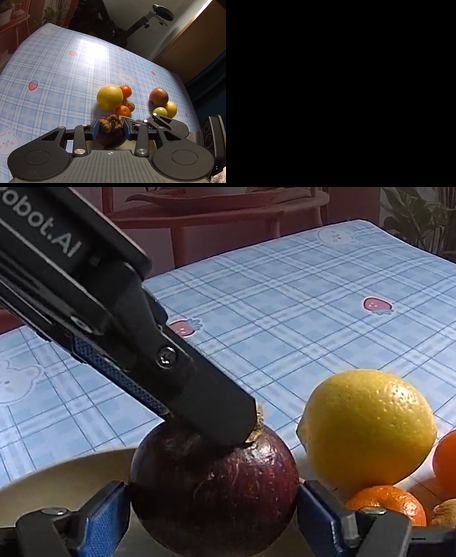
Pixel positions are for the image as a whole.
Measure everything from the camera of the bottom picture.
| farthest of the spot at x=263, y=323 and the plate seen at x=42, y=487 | spot at x=263, y=323 |
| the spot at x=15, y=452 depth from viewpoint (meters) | 0.244 |
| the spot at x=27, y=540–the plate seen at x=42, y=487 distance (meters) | 0.127 |
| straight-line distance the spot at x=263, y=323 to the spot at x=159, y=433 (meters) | 0.223 |
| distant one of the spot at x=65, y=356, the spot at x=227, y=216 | spot at x=227, y=216 |
